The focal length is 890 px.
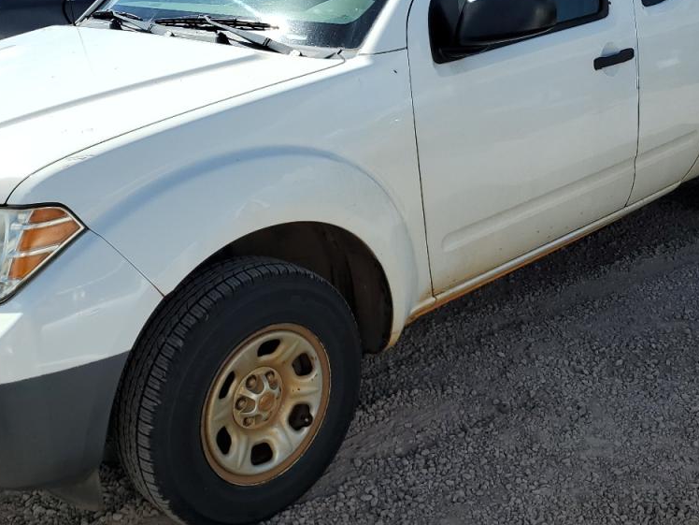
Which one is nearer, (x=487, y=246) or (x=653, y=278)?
(x=487, y=246)

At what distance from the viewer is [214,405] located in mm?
2479

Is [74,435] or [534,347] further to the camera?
[534,347]

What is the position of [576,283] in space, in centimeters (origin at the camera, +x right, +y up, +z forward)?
(111, -10, 438)

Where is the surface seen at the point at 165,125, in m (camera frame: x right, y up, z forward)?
(-0.48, 0.36, 2.34)

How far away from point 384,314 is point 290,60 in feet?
2.88

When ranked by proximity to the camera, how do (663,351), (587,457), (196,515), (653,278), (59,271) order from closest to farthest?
(59,271) < (196,515) < (587,457) < (663,351) < (653,278)

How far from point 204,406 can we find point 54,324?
0.51 metres

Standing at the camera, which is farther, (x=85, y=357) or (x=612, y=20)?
(x=612, y=20)

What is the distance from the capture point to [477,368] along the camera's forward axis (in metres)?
3.63

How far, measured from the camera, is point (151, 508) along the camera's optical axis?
9.36 feet

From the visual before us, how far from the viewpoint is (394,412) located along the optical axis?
3.35 meters

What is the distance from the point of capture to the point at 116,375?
2241mm

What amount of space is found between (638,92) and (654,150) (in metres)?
0.33

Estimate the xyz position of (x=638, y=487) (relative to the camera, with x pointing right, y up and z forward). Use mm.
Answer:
(918, -710, 2875)

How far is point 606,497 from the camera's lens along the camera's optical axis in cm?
283

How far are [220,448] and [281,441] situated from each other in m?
0.21

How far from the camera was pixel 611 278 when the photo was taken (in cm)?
442

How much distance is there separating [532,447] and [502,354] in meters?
0.68

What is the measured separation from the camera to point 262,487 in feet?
8.79

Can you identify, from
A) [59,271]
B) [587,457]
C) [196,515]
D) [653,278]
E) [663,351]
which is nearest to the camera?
[59,271]

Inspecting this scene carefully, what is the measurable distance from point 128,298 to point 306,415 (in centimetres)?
79

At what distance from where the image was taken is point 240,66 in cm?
273
